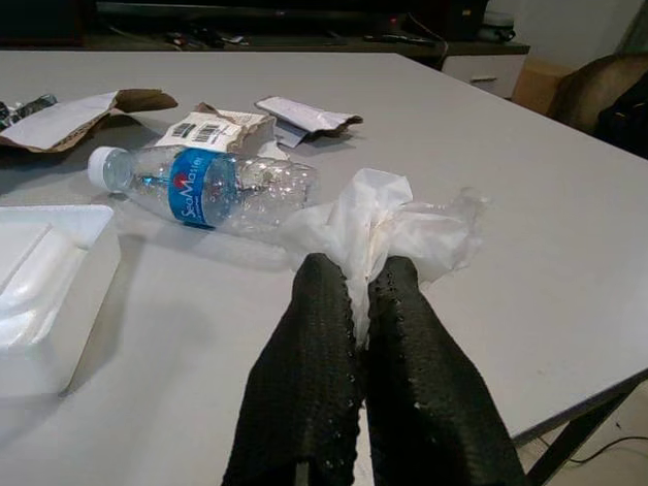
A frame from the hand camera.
> Roughly how far is the spot at (518, 319) from the spot at (223, 115) in the actual scene (millimetres)? Roughly is fine. Number only.
298
> Can you tell how much farther the camera is from the spot at (518, 319) than from the spot at (353, 218) (millimetres)? Roughly is fine. Number only.
148
> The spot at (223, 115) is how far from the camera (millimetres)? Roughly is fine. Number only.
382
> Quick one: the spot at (111, 433) nearer the lens than the spot at (618, 464)?
Yes.
